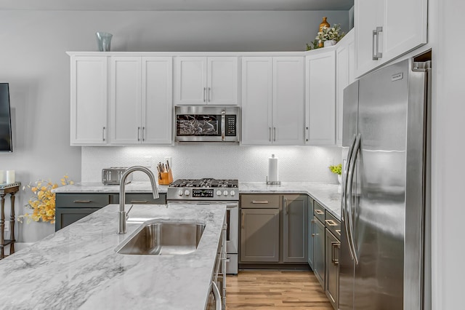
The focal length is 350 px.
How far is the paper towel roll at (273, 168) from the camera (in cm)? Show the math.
Edges: (272, 154), (272, 183)
True size ≈ 35.1 cm
Apparent size = 183 − 154 = 29 px
Depth = focal length × true size / apparent size = 350 × 35.1 / 29 = 423.6 cm
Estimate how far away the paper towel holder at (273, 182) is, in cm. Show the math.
Edges: (266, 180), (280, 182)
True size ≈ 17.9 cm
Apparent size = √((280 − 266)² + (182 − 180)²) = 14 px
Depth = focal length × true size / apparent size = 350 × 17.9 / 14 = 447.5 cm
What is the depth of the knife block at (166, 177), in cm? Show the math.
Edges: (165, 171), (165, 185)
True size ≈ 16.5 cm
Apparent size = 185 − 171 = 14 px
Depth = focal length × true size / apparent size = 350 × 16.5 / 14 = 412.5 cm
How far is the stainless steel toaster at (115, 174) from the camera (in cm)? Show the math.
Edges: (101, 176), (132, 175)
True size ≈ 35.6 cm
Apparent size = √((132 − 101)² + (176 − 175)²) = 31 px
Depth = focal length × true size / apparent size = 350 × 35.6 / 31 = 401.9 cm
